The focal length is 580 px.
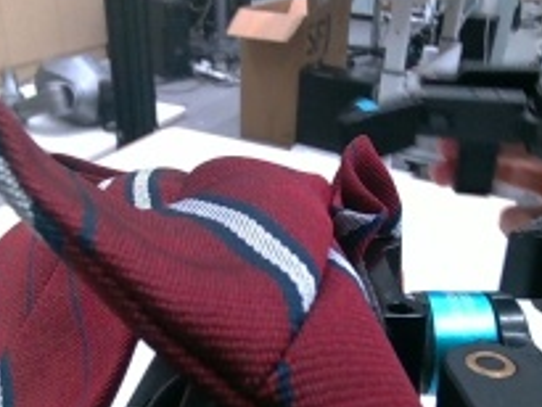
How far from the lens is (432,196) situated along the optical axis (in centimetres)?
61.2

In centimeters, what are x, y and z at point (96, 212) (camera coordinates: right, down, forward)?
(-2.0, 0.1, 6.5)

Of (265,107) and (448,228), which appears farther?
(265,107)

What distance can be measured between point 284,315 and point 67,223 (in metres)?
0.026

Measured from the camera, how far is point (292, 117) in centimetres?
235.0

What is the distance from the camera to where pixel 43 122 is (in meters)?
2.457

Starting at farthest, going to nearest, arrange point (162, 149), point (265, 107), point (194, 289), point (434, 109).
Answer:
point (265, 107) > point (162, 149) > point (434, 109) > point (194, 289)

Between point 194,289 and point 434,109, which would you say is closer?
point 194,289

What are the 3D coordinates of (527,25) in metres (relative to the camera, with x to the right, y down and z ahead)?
(1.642, -1.138, 3.723)

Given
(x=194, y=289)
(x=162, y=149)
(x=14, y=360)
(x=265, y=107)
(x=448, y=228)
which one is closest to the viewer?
(x=194, y=289)

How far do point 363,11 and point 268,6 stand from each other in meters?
2.462

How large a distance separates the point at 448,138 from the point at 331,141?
80.80 inches

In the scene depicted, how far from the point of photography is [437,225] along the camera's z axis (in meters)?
0.528

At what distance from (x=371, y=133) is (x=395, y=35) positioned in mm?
1851

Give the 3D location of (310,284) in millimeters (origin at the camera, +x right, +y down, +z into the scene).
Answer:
(5, 10, 71)

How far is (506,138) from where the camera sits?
23.0cm

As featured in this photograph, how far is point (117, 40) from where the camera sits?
4.632 feet

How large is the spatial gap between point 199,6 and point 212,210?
3762mm

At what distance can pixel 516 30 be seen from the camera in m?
3.540

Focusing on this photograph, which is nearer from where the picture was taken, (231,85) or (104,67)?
(104,67)

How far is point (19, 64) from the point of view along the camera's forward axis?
3089 mm

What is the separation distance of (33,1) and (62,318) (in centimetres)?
339.6

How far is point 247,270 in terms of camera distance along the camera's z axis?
0.069 metres
